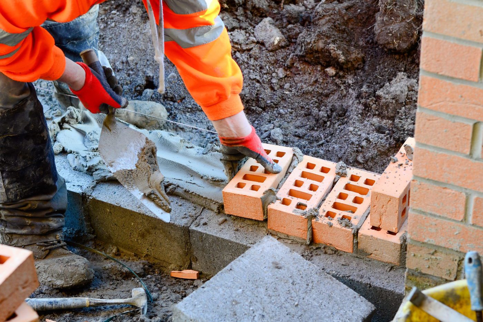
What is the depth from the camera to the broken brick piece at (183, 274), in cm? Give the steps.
Edge pixels: (170, 273), (199, 274)
Real size parallel to the image plane ≈ 16.8 cm
Size in the image = sqrt((199 - 170)^2 + (274 - 273)^2) = 29 px
Focal length ≈ 540 px
Depth = focal length * real size / size in the image = 540 * 16.8 / 29 = 312.8 cm
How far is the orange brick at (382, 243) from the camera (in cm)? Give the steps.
Edge pixels: (404, 220), (404, 265)
Real size parallel to the image plane ≈ 21.6 cm
Size in the image = 265 - 220 = 45 px
Depth = focal length * real size / size in the image = 540 * 21.6 / 45 = 259.2 cm
